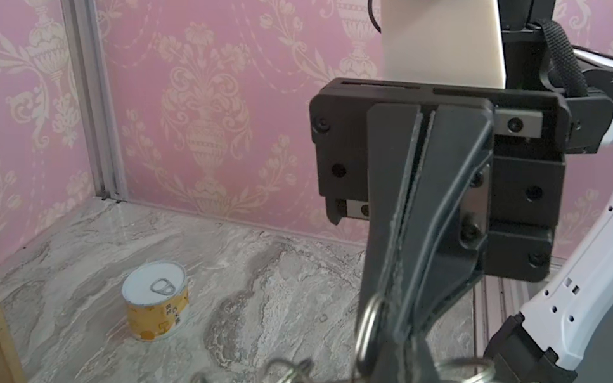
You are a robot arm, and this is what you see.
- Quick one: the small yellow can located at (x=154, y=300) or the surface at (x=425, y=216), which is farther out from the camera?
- I think the small yellow can located at (x=154, y=300).
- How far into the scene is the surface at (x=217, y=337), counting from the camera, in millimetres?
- Depth: 664 mm.
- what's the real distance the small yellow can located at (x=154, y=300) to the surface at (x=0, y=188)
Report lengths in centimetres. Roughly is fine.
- My estimate is 33 cm.
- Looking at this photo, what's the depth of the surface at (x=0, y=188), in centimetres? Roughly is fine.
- Looks like 78 cm.
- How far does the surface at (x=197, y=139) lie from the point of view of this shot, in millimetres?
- I'd estimate 870 mm.
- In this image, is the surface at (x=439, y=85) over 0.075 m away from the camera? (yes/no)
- Yes
